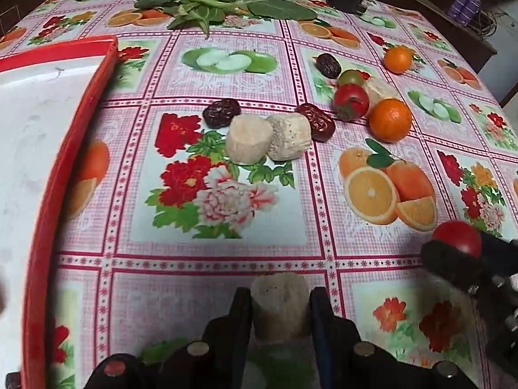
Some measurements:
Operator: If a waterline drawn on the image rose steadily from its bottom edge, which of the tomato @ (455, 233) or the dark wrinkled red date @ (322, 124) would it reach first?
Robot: the tomato
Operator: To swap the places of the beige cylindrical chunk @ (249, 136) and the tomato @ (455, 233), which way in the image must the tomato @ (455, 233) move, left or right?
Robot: left
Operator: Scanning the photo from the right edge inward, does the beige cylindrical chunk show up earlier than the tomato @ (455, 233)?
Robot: no
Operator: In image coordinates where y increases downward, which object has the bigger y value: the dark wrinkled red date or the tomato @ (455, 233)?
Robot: the tomato
